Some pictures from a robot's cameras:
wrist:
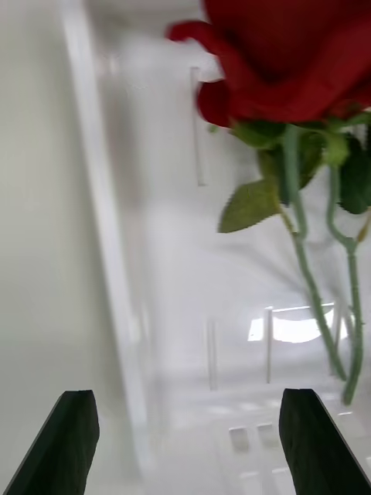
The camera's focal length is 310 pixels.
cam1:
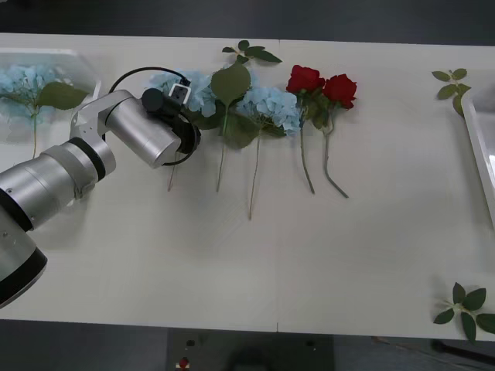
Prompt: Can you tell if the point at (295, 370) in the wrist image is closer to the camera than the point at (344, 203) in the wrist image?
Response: no

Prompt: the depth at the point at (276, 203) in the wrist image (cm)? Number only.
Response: 21.7

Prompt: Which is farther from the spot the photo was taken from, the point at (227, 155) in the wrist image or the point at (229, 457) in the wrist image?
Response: point at (229, 457) in the wrist image

